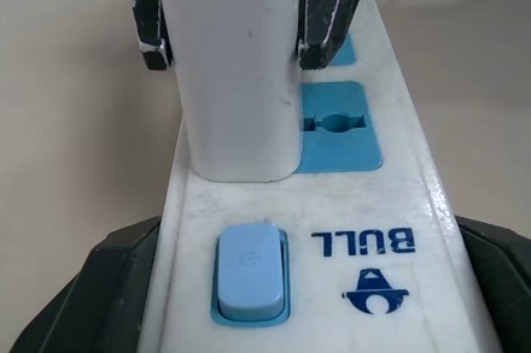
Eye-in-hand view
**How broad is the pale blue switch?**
About 11 mm across.

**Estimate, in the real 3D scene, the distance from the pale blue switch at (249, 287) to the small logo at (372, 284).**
They're about 20 mm apart.

